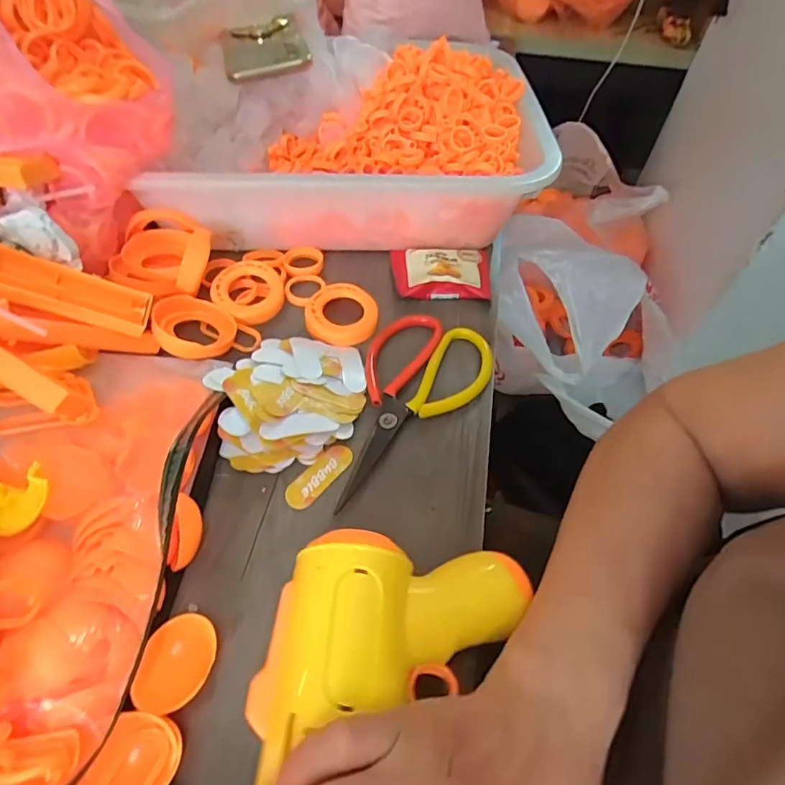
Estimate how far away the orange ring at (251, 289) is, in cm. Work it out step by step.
Edge pixels: (209, 292), (284, 292)
Physical size: about 6.2 cm
Apparent size = 284 - 209 = 75 px
Focal length: about 490 px
Distance from the camera = focal length * physical size / apparent size = 490 * 6.2 / 75 = 40.5 cm
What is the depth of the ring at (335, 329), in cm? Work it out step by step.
Edge pixels: (304, 314), (378, 314)
Physical size: about 6.0 cm
Apparent size = 378 - 304 = 74 px
Distance from the camera = focal length * physical size / apparent size = 490 * 6.0 / 74 = 39.7 cm
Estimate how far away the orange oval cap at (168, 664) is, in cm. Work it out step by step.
Edge pixels: (195, 612), (157, 715)
Physical size: about 5.3 cm
Apparent size = sqrt((195 - 157)^2 + (715 - 612)^2) = 110 px
Distance from the camera = focal length * physical size / apparent size = 490 * 5.3 / 110 = 23.6 cm
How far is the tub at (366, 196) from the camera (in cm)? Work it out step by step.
Edge pixels: (145, 205), (514, 60)
Physical size: about 36.9 cm
Apparent size = sqrt((514 - 145)^2 + (205 - 60)^2) = 396 px
Distance from the camera = focal length * physical size / apparent size = 490 * 36.9 / 396 = 45.7 cm
